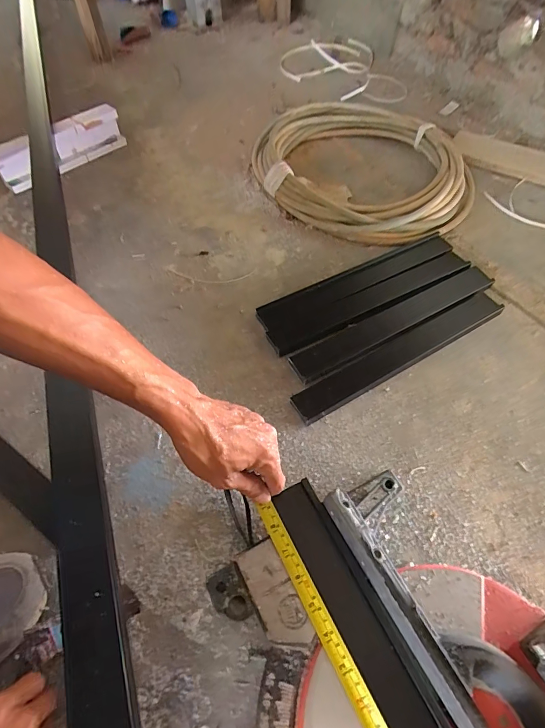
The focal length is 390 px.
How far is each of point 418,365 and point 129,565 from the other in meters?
0.467

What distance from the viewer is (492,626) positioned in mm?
363

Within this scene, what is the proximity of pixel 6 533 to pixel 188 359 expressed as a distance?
0.313 m

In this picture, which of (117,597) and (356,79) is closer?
(117,597)

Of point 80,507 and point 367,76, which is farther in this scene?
point 367,76

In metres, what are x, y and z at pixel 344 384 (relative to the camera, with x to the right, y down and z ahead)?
(0.102, 0.028, 0.554)

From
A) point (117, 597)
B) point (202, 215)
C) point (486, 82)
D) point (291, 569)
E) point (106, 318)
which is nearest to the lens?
point (106, 318)

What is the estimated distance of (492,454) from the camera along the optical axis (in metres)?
0.522

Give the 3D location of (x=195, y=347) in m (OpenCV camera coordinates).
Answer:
(-0.120, -0.026, 0.615)

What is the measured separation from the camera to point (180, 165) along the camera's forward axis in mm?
903

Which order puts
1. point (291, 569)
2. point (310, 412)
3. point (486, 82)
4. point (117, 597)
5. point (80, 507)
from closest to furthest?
1. point (291, 569)
2. point (117, 597)
3. point (310, 412)
4. point (80, 507)
5. point (486, 82)

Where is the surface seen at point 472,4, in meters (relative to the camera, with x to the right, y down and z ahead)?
(0.448, -0.806, 0.884)

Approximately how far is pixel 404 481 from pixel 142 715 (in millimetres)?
371

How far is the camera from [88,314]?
11.27 inches

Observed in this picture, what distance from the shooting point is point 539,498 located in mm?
494

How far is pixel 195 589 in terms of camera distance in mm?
440

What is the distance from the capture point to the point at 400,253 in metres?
0.700

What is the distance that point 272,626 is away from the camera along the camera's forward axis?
1.187ft

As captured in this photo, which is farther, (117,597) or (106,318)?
(117,597)

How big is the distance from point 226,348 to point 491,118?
0.895 metres

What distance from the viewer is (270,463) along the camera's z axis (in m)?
0.368

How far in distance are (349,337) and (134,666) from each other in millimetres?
475

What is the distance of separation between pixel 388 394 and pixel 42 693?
49.8cm
